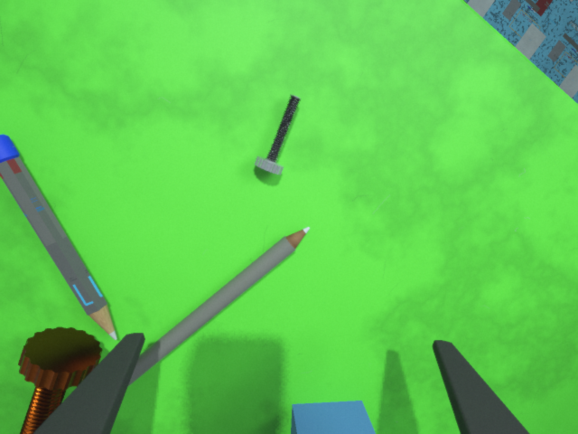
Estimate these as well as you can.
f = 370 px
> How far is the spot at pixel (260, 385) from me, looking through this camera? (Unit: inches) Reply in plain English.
In this image, the depth of the spot at pixel (260, 385) is roughly 7.3 inches.
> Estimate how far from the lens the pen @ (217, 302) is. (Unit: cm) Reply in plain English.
The distance between the lens and the pen @ (217, 302) is 16.3 centimeters.
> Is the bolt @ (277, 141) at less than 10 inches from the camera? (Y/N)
Y
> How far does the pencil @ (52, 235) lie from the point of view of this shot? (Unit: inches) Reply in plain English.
The estimated depth of the pencil @ (52, 235) from the camera is 5.8 inches.
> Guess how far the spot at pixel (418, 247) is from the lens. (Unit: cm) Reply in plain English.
The depth of the spot at pixel (418, 247) is 17.6 centimeters.
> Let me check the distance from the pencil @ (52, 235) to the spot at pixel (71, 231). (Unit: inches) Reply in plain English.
Taking depth into account, the pencil @ (52, 235) and the spot at pixel (71, 231) are 0.4 inches apart.
